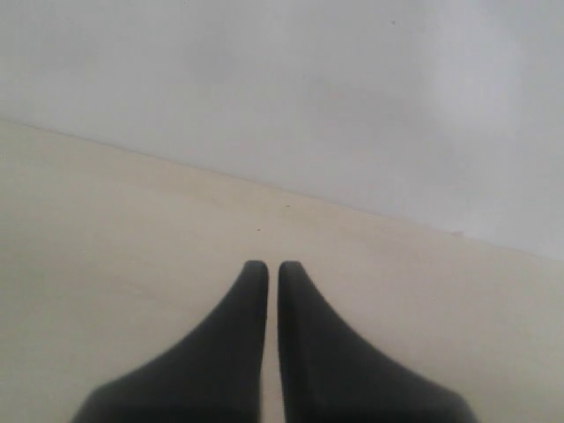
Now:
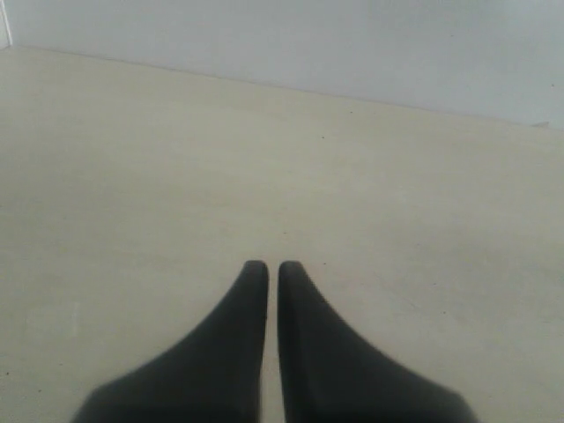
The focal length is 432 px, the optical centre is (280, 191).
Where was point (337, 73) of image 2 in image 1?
[279, 172]
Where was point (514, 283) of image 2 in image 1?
hidden
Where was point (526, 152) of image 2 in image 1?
[446, 264]
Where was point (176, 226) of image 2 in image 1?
[97, 323]
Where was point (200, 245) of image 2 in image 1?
[120, 346]
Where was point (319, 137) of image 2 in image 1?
[257, 233]
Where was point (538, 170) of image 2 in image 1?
[455, 283]
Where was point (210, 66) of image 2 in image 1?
[157, 151]
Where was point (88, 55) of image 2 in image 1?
[31, 126]
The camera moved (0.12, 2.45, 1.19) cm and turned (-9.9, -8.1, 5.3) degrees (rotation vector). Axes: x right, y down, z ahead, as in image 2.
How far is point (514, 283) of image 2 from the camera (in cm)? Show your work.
Match in image 1: hidden, so can't triangulate
Estimated depth ≈ 38.6 cm
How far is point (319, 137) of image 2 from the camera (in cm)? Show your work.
Match in image 1: (257, 233)
Lens distortion: small
With the camera's turn undone = (257, 233) rotated by (9.9, 8.1, -5.3) degrees = (319, 157)
Disparity in y = 157 - 137 = 20 px
Pixels from centre = 157 - 191 = -34 px
Depth = (focal length · move down - pixels from centre · move ahead) / disparity = (432 · 2.45 - (-34) · 1.19) / 20 = (1058.4 - (-40.46)) / 20 = 1098.86 / 20 = 54.9 cm
